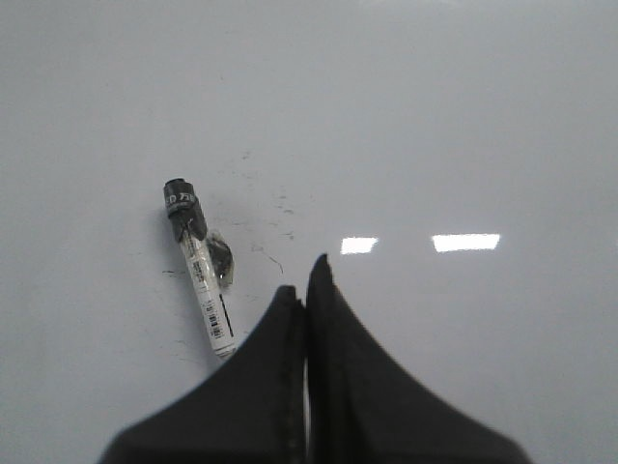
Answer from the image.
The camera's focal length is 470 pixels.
Say the depth of the surface at 548,76.
Answer:
34.6 cm
At what distance from the camera does the surface at 370,98 appear?
Answer:
34.4 cm
How far off is the surface at 564,125 from whoever took this picture?
Answer:
34.1 cm
Can you estimate how far the surface at 346,96 is from the surface at 548,76?
Answer:
14.7 cm
What distance separates the surface at 432,183 from the camera?
Answer:
33.4 cm
What's the range from the camera to the surface at 346,96?
Answer:
34.4 cm
